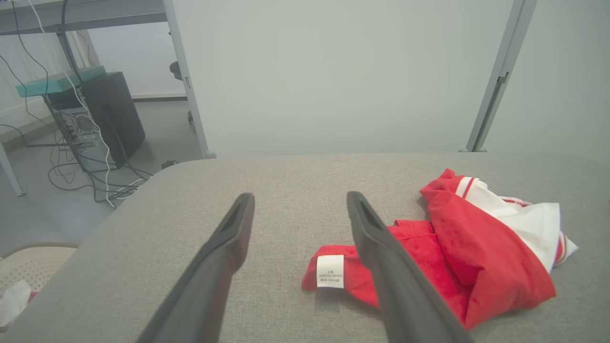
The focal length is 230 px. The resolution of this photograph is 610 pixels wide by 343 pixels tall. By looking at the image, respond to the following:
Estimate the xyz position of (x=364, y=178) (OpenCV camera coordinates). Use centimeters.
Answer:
(11.3, -0.7, 44.2)

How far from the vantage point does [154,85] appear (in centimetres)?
261.4

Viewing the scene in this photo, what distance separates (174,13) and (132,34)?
2.407m

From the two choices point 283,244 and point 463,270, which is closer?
point 463,270

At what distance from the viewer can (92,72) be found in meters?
1.199

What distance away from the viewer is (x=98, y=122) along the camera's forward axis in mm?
1190

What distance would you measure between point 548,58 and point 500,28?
0.671 ft

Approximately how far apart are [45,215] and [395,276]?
1543mm

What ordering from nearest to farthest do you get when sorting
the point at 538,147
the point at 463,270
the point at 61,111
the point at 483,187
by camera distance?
the point at 463,270 → the point at 483,187 → the point at 538,147 → the point at 61,111

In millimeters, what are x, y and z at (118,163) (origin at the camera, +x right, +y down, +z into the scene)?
(-1058, -107, 1321)

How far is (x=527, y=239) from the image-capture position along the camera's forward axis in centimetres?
25.1

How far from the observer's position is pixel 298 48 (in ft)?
2.301

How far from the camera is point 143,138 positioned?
5.563 ft

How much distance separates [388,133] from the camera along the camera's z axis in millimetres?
839

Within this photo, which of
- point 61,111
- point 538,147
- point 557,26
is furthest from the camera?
point 61,111

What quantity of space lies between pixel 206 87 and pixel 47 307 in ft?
2.270

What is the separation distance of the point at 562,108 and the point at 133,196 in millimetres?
1319

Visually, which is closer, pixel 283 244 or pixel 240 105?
pixel 283 244

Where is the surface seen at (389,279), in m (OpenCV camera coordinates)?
(0.024, 0.027, 0.066)

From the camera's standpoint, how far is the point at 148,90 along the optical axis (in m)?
2.644

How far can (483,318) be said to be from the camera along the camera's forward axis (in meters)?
0.194

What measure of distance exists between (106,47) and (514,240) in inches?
137.90

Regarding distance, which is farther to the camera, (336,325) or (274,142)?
(274,142)
